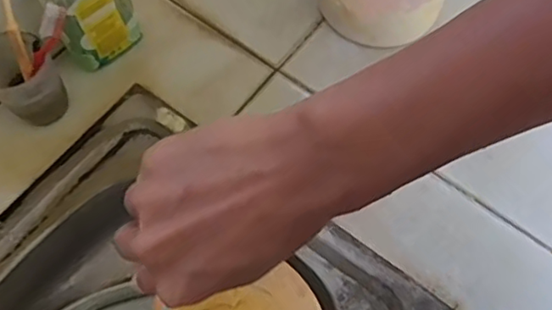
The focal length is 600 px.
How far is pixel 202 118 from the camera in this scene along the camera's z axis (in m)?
0.657

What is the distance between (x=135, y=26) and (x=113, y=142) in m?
0.130

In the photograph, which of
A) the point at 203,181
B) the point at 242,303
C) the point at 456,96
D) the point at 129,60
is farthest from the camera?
the point at 129,60

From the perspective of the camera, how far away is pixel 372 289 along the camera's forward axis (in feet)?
1.911

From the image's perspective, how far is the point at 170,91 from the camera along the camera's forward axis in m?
0.672

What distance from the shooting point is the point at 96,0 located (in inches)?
23.40

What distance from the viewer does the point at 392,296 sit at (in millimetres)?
576

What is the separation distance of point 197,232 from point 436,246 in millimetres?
375

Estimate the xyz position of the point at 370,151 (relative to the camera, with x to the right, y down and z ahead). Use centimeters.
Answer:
(4.0, -0.2, 24.9)

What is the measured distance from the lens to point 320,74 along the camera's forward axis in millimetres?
673

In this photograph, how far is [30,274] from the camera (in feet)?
2.266

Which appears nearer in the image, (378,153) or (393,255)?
(378,153)

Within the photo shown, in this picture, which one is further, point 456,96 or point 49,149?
point 49,149

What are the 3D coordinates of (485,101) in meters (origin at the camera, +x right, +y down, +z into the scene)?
(0.088, -0.023, 0.242)

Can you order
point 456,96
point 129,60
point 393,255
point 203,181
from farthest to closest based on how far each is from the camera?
1. point 129,60
2. point 393,255
3. point 203,181
4. point 456,96

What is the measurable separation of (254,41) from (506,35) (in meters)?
0.482

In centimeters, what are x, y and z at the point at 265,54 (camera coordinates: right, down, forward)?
(-1.0, -11.7, 68.7)

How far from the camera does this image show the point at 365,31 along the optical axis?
2.129 feet

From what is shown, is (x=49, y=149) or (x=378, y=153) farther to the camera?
(x=49, y=149)

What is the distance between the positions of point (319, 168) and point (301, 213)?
23 millimetres

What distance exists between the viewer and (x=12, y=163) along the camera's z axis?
0.628m

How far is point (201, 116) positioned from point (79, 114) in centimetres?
13.2

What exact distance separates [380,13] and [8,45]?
37.5cm
